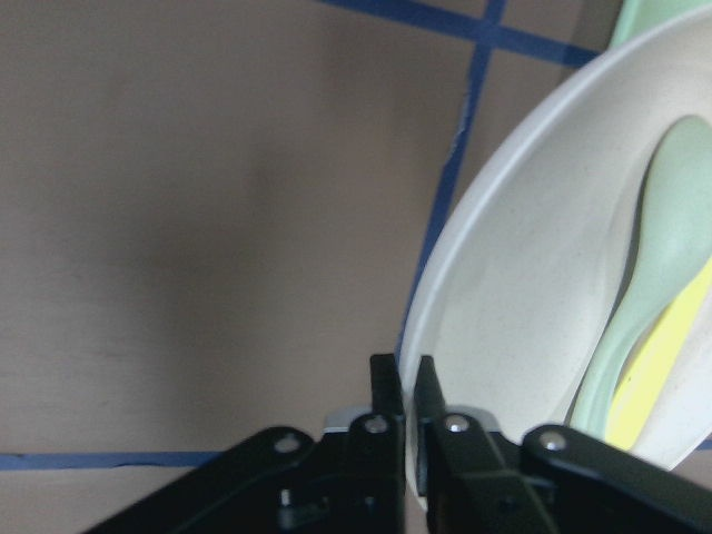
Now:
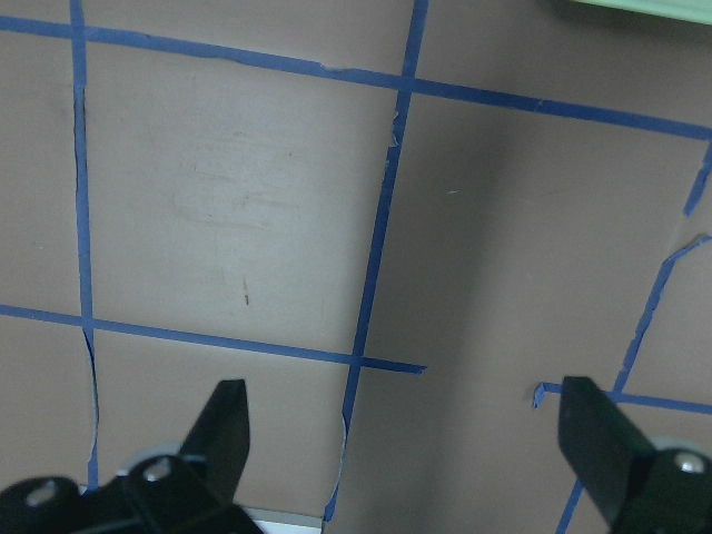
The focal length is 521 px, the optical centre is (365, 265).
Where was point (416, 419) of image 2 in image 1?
out of view
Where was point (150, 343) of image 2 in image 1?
out of view
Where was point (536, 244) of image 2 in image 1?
out of view
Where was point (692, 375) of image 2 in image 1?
out of view
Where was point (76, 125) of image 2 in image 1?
out of view
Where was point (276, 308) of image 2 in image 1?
out of view
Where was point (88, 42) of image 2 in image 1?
out of view
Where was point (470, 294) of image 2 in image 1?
out of view
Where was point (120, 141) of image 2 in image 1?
out of view
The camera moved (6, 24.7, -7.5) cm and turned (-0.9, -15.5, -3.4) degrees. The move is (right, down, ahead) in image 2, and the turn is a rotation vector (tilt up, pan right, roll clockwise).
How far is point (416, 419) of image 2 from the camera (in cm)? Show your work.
Match in image 1: out of view, so can't triangulate
Depth ≈ 48.9 cm
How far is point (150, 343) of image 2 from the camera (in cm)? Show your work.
Match in image 1: out of view, so can't triangulate
Depth ≈ 46.3 cm
